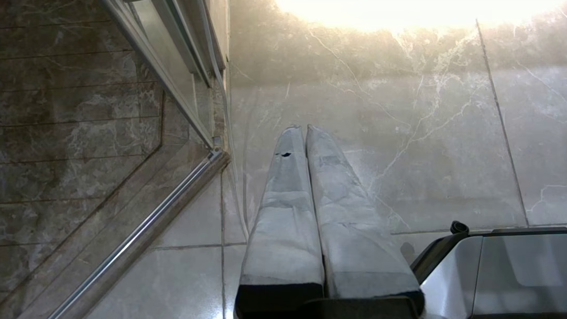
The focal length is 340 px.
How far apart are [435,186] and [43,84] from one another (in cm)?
77.7

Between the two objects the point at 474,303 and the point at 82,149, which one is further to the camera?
the point at 82,149

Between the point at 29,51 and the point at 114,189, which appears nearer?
the point at 114,189

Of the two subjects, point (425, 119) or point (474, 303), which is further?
point (425, 119)

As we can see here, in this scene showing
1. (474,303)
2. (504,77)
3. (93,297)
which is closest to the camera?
(474,303)

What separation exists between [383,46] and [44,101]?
68.4 cm

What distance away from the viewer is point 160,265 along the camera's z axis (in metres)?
0.58

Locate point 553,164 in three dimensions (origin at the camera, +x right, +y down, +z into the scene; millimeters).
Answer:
(511, 10, 660)

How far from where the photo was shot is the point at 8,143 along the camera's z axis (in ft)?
2.01

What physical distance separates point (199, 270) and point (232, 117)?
0.29 metres

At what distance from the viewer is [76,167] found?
601mm

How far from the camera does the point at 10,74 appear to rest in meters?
0.65

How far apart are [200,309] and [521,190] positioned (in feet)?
2.03

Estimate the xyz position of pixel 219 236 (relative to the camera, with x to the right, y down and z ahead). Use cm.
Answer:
(-11.4, 13.5, 59.9)

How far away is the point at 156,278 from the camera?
576 millimetres

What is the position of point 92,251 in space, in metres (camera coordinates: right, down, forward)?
(-0.318, 0.152, 0.556)

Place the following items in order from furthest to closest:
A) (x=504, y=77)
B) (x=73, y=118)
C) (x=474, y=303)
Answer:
(x=504, y=77) → (x=73, y=118) → (x=474, y=303)

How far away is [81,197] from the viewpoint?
0.59 meters

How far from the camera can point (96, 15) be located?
25.72 inches

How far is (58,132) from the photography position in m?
0.62

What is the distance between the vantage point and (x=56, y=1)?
0.69 m

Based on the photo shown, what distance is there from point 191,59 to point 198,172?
0.629ft

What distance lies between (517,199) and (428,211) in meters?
0.17
